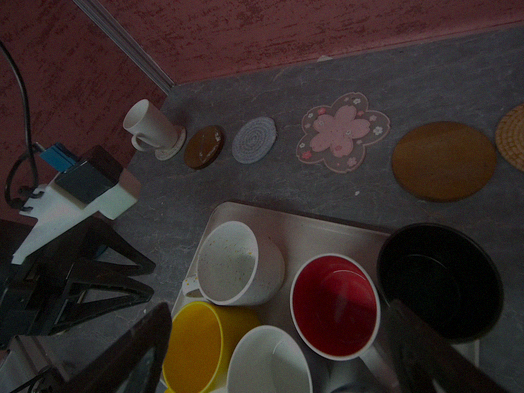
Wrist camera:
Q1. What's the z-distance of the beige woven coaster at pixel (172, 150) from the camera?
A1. 23.2 in.

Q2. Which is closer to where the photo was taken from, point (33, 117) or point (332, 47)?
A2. Point (332, 47).

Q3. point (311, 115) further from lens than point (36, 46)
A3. No.

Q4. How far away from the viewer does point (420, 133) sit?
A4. 11.7 in.

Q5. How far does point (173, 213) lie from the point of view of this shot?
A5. 19.5 in.

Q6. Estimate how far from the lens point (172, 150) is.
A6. 23.1 in.

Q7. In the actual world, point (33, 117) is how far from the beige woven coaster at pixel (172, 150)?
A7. 12.7 in.

